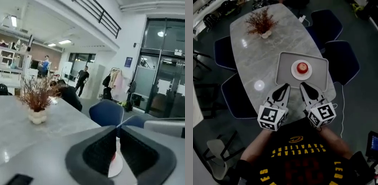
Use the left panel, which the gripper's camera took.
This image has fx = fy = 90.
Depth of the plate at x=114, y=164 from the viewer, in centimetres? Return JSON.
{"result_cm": 31.7}

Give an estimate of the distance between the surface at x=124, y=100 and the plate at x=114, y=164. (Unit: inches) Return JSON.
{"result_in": 132.1}

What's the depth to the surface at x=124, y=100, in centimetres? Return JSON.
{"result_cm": 345.2}

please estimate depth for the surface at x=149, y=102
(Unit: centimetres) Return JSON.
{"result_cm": 302.7}

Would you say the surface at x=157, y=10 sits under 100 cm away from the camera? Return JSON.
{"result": false}

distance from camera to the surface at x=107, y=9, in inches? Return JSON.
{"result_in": 113.9}

